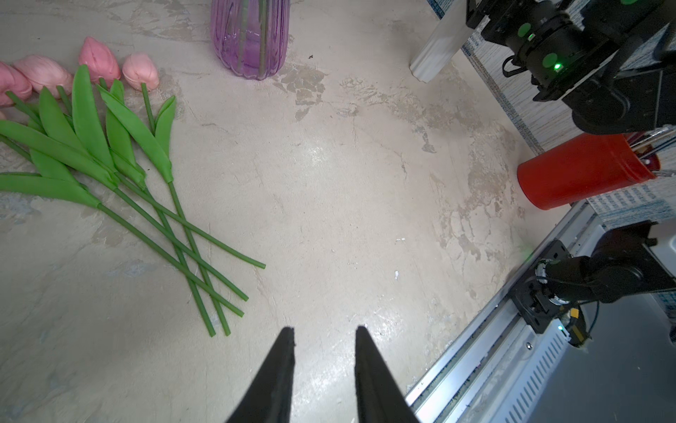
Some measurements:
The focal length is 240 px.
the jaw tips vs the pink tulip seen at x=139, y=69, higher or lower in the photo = lower
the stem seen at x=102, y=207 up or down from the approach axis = down
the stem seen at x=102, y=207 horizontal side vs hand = left
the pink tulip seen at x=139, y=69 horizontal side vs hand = left
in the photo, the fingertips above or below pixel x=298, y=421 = above
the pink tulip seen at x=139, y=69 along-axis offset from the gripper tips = 25.0 cm
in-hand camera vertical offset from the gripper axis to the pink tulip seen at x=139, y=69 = 9.6 cm up
